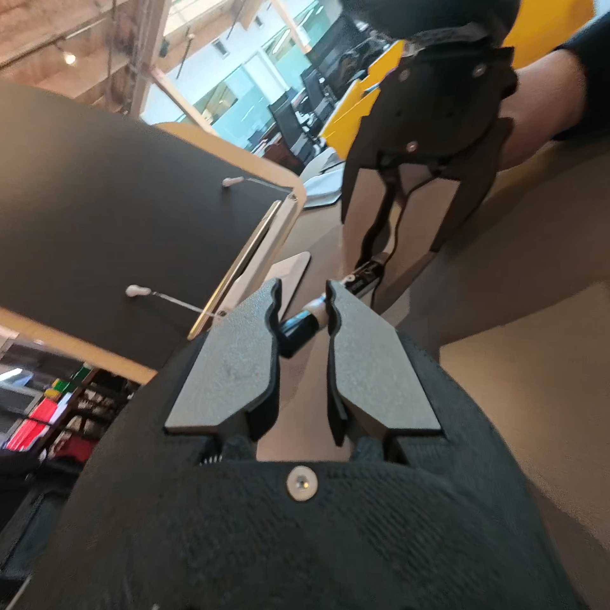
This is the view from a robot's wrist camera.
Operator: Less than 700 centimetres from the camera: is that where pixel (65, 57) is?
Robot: Yep.
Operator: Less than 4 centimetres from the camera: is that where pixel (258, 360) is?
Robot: Nope.
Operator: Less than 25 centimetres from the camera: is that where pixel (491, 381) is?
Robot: Yep.
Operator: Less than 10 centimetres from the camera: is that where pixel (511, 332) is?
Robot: Nope.
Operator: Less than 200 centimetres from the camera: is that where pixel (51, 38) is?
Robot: Nope.
